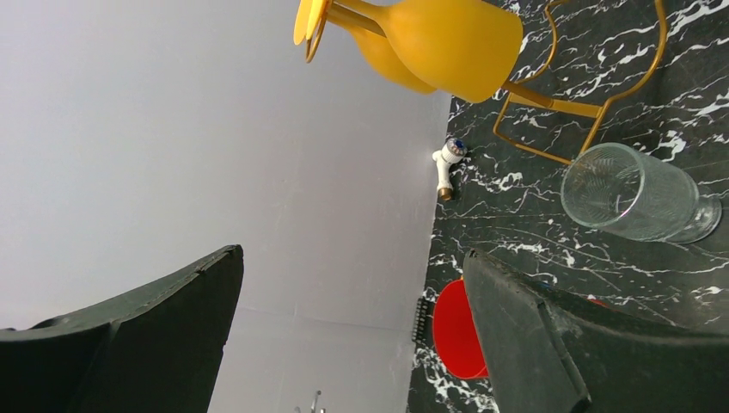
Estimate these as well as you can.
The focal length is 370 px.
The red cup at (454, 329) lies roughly 250mm from the fingertips.
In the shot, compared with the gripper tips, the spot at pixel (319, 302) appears lower.
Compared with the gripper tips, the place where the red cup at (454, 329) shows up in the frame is lower.
